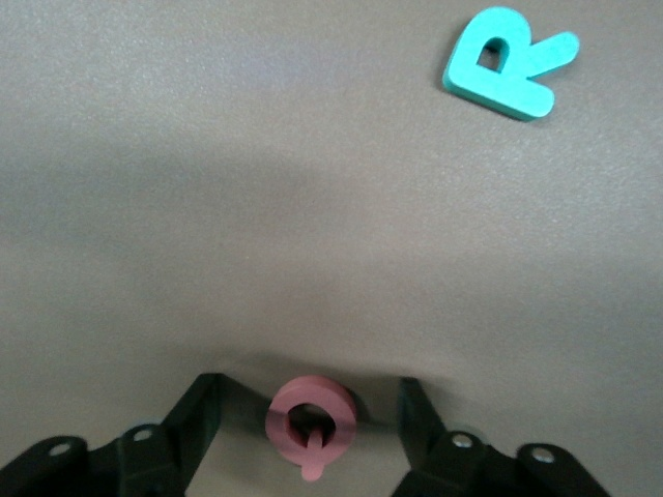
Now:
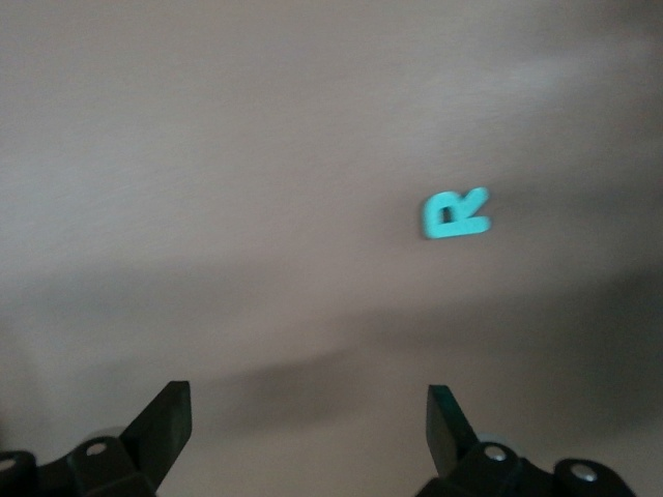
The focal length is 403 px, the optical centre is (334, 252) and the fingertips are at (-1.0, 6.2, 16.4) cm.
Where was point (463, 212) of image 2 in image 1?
[523, 65]
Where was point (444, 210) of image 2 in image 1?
[496, 47]
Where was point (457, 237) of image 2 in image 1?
[489, 103]
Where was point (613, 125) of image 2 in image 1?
out of view
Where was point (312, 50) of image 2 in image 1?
out of view
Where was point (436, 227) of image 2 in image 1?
[466, 67]
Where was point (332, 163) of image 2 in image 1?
out of view
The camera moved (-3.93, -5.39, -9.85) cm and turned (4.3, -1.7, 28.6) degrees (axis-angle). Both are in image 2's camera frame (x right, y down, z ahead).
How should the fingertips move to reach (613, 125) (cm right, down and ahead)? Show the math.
In image 1: out of view, so can't triangulate
Depth ≈ 22.6 cm
Right of the camera ≈ 15.9 cm
Down from the camera ≈ -7.2 cm
From the fingertips = (right, down, depth) - fingertips = (15.9, -7.2, 22.6) - (-1.0, 6.2, 16.4) = (16.9, -13.4, 6.2) cm
Between the fingers? no
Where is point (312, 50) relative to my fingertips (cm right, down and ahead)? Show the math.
In image 1: out of view, so can't triangulate
Depth ≈ 21.8 cm
Right of the camera ≈ -1.2 cm
Down from the camera ≈ -11.1 cm
From the fingertips = (right, down, depth) - fingertips = (-1.2, -11.1, 21.8) - (-1.0, 6.2, 16.4) = (-0.2, -17.3, 5.4) cm
Between the fingers? no
